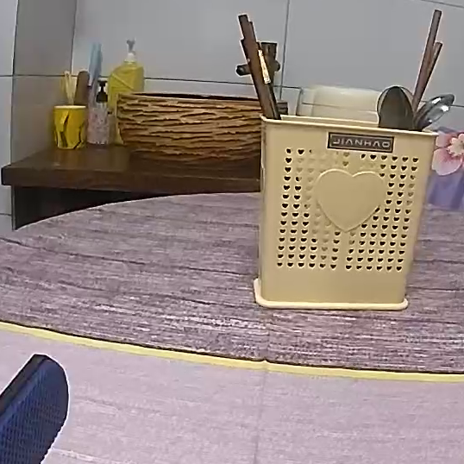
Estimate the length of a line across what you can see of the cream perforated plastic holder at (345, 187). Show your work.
Real span ≈ 13.1 cm
Edge pixels: (262, 211), (419, 219)
Span in pixels = √((419 − 262)² + (219 − 211)²) = 157 px
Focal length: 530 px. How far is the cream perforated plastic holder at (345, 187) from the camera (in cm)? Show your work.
Depth = focal length × real span ÷ span in pixels = 530 × 13.1 ÷ 157 = 44.2 cm
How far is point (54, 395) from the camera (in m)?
0.101
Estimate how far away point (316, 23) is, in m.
1.407
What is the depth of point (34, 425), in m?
0.091
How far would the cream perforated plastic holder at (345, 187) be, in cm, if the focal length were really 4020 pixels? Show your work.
Depth = focal length × real span ÷ span in pixels = 4020 × 13.1 ÷ 157 = 335.4 cm
